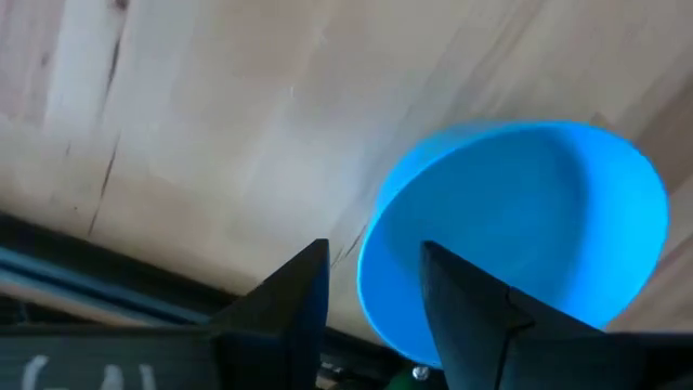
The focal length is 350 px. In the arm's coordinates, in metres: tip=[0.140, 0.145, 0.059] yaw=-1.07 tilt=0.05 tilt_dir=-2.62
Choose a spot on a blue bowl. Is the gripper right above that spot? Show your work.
Blue bowl: at (520, 234)
Going straight down, the gripper lands at: (370, 184)
Gap right in the picture ~ 0.079 m
Gap up in the picture ~ -0.030 m
Picture right, in the arm's axes = (cos(yaw), sin(yaw)) = (cos(-1.07), sin(-1.07)) = (0.480, -0.877)
Picture up, in the arm's axes = (-sin(yaw), cos(yaw)) = (0.877, 0.480)
Move = gap right * picture right + gap up * picture up = 0.079 * (0.480, -0.877) + (-0.030) * (0.877, 0.480) = (0.012, -0.084) m
New position = tip + move = (0.140, 0.145) + (0.012, -0.084) = (0.152, 0.061) m
Distance to move = sqrt(0.012**2 + (-0.084)**2) = 0.085 m
Lined up (within 0.02 m)? 0.085 >= 0.02, so no
